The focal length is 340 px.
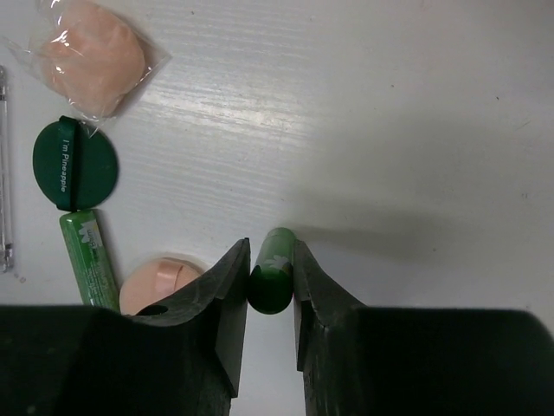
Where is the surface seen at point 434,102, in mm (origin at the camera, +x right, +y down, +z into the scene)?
(76, -52, 171)

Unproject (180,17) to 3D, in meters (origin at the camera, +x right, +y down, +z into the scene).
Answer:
(-0.056, -0.100, 0.179)

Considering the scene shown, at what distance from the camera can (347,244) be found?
190 millimetres

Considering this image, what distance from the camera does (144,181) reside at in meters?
0.20

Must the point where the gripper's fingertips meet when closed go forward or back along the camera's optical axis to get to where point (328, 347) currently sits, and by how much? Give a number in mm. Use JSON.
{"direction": "back", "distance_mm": 101}

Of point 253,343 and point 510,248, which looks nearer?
point 510,248

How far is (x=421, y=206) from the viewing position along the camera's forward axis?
18.1cm

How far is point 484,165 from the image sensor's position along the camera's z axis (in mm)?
174

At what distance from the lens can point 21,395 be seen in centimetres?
2.9

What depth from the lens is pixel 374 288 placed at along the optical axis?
0.631ft

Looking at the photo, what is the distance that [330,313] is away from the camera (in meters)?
0.07

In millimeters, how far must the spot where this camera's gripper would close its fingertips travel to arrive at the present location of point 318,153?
63

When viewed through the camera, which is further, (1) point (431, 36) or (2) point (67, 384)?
(1) point (431, 36)

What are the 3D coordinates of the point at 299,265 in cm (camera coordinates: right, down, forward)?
(0.5, 2.0, 11.6)

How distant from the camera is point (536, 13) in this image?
0.16 metres

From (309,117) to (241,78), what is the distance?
4.2 cm

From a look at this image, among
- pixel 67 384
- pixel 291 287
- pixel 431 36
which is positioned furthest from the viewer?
pixel 431 36

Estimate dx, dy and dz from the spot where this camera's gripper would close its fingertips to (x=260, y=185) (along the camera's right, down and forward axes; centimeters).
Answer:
(-0.7, -3.0, 4.1)

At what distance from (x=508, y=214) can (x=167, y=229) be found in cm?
18.9

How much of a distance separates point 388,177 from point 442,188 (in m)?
0.03

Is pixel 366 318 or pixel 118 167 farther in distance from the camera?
pixel 118 167

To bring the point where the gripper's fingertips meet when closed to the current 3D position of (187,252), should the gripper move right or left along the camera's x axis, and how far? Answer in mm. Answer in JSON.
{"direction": "left", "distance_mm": 52}

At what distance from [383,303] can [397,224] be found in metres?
0.05

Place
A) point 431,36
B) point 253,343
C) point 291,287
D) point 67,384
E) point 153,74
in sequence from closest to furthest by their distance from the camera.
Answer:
point 67,384, point 291,287, point 431,36, point 153,74, point 253,343

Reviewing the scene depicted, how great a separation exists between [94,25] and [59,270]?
150 mm

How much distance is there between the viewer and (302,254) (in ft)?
0.41

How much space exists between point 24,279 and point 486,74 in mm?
299
